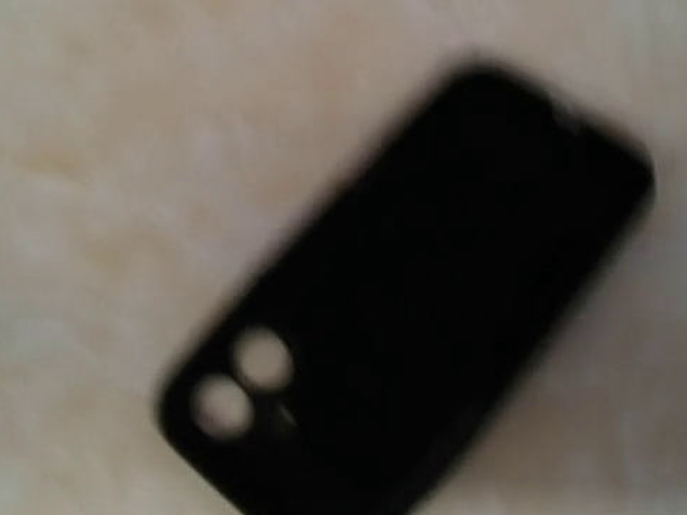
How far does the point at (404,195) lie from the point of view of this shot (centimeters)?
21.3 cm from the camera.
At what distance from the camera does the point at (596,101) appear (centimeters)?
The depth is 22.3 cm.
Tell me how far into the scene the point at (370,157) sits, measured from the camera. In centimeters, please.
That's 22.4 cm.
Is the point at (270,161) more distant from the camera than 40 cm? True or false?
false
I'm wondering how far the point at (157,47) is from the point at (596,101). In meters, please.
Roughly 0.155 m.
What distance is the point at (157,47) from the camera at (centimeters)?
Its depth is about 25.3 cm.
